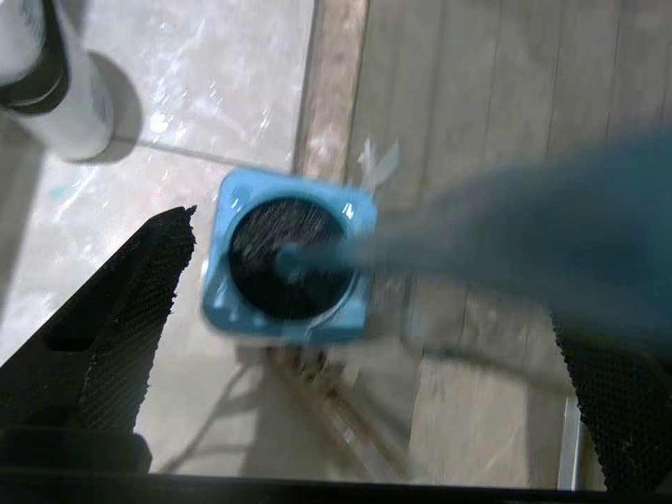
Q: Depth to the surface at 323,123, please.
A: 40.6 centimetres from the camera.
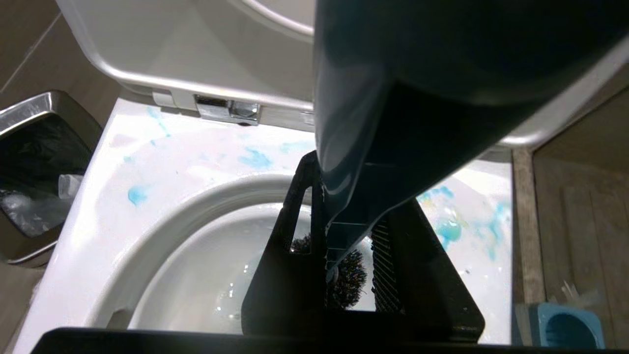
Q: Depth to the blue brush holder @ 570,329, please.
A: 49.4 centimetres from the camera.
